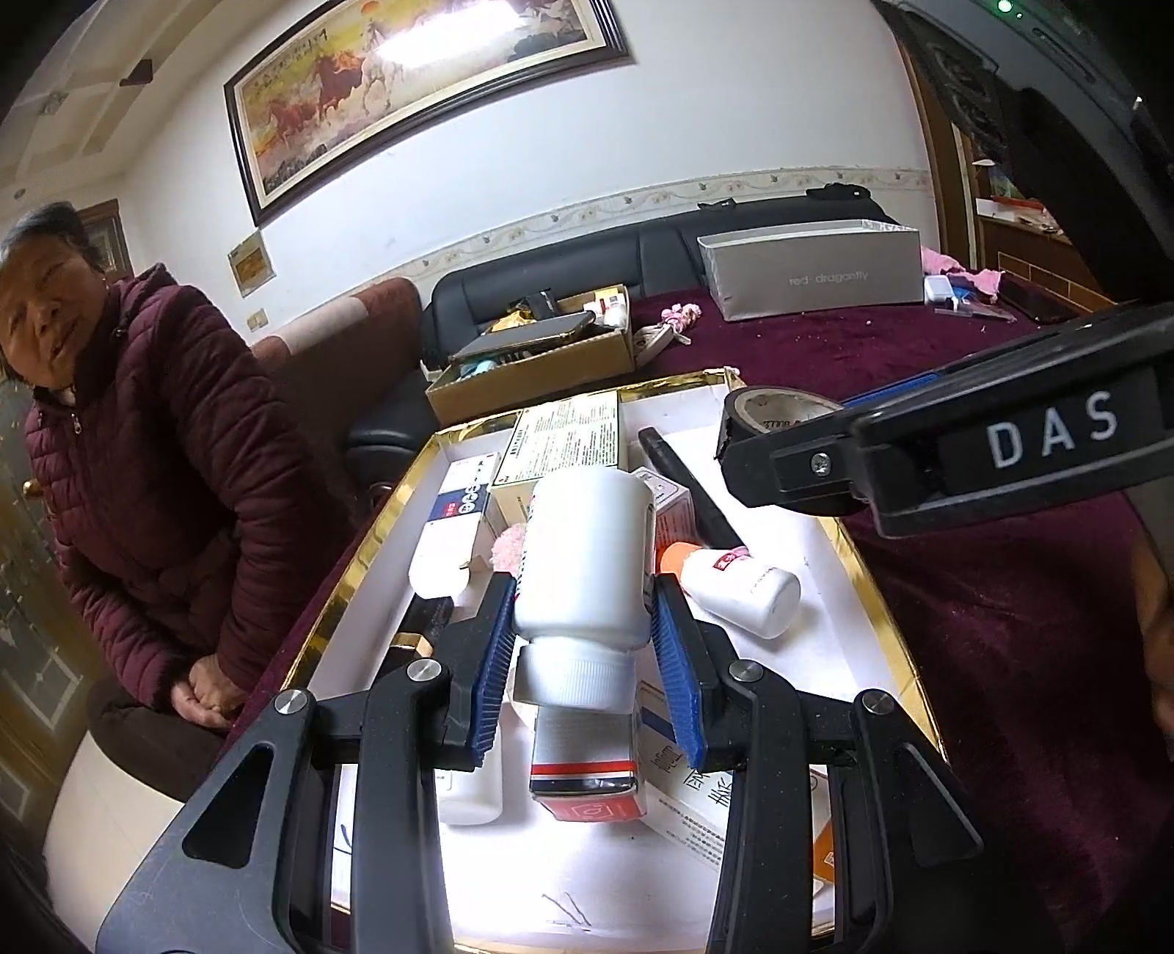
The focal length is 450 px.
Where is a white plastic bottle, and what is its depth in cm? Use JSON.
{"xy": [588, 555], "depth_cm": 10.1}
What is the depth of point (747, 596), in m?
0.156
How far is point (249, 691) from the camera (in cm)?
36.3
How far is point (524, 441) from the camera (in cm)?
27.3
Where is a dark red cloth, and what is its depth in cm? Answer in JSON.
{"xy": [197, 525], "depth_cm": 37.4}
